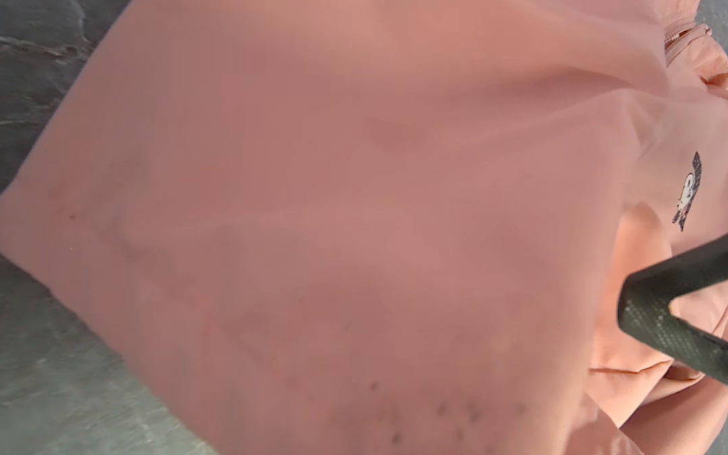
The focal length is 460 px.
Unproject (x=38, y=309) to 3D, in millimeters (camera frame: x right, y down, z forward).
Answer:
(-93, 24, 161)

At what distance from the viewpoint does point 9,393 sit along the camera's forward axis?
0.513 ft

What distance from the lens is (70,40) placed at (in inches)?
6.68

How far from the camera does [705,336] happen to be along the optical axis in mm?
111

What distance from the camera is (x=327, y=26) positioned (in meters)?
0.165

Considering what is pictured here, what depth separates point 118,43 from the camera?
0.164 meters

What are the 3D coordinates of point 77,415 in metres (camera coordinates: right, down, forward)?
(-0.086, 0.055, 0.163)

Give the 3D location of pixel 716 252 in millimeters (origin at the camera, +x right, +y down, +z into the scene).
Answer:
(94, 6, 105)

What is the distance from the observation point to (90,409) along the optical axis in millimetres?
165

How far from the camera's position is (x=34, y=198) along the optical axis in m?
0.155

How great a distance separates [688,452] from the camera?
0.269 meters

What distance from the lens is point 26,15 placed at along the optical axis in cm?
16.5
